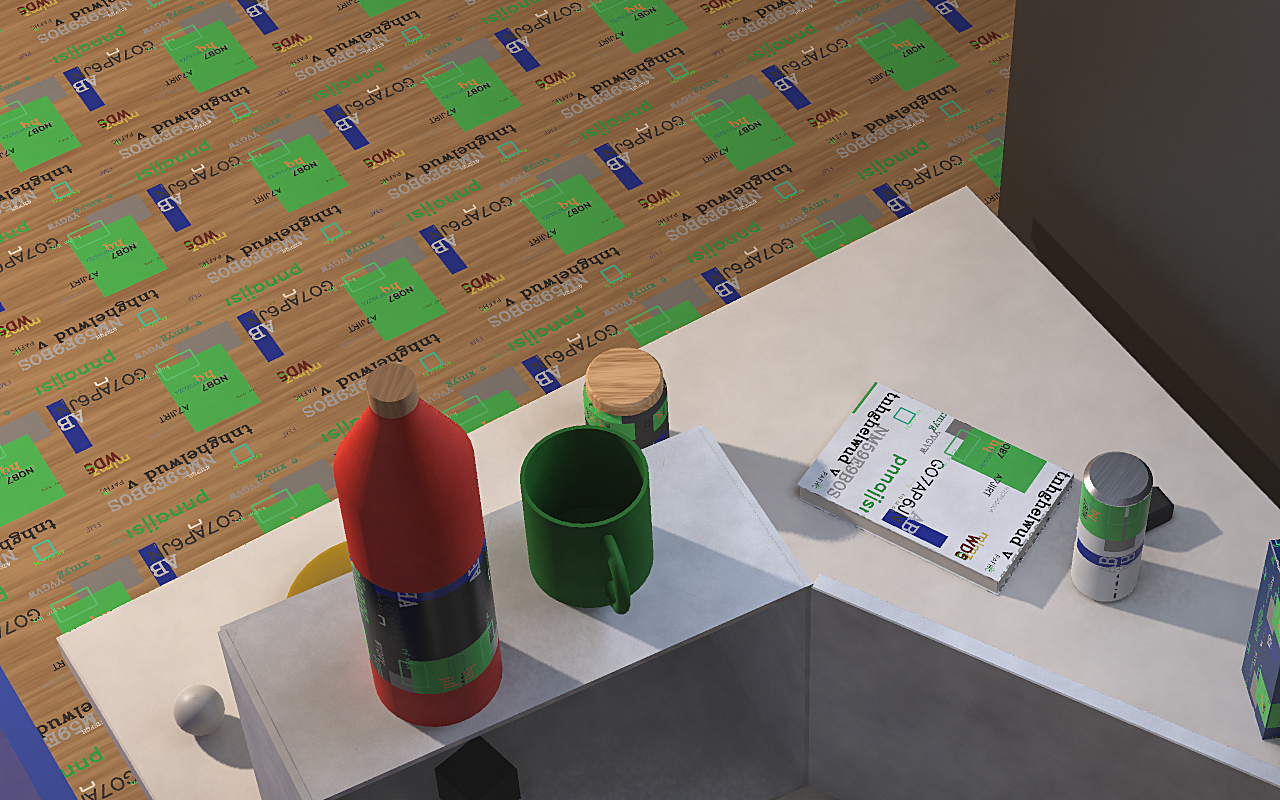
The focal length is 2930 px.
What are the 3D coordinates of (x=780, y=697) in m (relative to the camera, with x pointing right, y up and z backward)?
(0.105, -0.223, -2.196)

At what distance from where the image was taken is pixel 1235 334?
2.420 metres

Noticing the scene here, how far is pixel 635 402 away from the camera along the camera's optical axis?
2.348m

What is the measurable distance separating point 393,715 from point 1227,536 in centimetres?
75.9

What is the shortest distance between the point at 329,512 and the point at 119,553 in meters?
0.918

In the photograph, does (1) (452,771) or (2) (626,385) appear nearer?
(1) (452,771)

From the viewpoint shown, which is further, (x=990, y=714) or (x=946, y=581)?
(x=946, y=581)

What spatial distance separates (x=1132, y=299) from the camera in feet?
8.362

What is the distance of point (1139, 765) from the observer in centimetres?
198.1

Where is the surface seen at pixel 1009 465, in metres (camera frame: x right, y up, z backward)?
(0.303, -0.054, -2.397)

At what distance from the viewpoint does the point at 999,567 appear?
7.654 ft

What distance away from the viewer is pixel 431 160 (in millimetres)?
3639

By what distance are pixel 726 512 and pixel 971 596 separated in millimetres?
344

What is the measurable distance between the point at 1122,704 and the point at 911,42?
6.227ft

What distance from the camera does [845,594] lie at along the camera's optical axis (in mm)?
2025

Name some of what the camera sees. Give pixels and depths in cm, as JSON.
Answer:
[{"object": "block", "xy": [477, 774], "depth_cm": 219.4}, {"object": "ball", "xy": [198, 709], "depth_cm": 225.6}]

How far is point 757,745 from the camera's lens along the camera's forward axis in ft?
7.391

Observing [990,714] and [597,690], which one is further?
[597,690]
